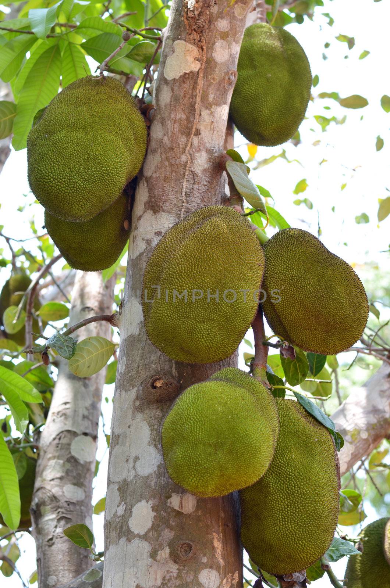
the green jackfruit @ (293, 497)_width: 0.22 m
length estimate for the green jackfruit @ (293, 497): 0.38 m
